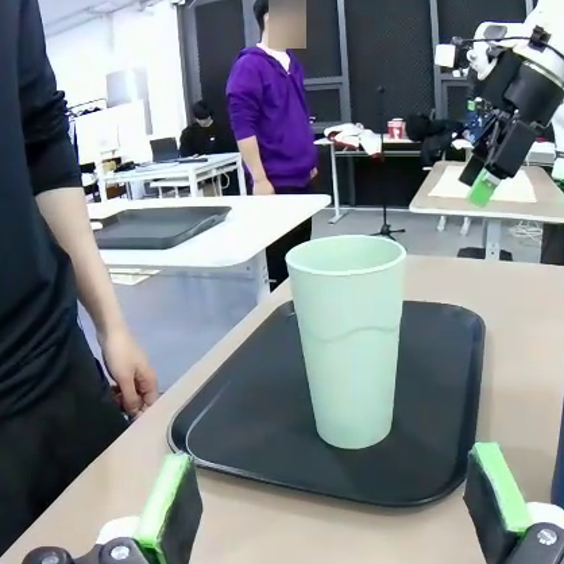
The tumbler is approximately 7.3 centimetres in width.
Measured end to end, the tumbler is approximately 17.5 centimetres.
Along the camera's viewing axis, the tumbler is 34.3 centimetres out.
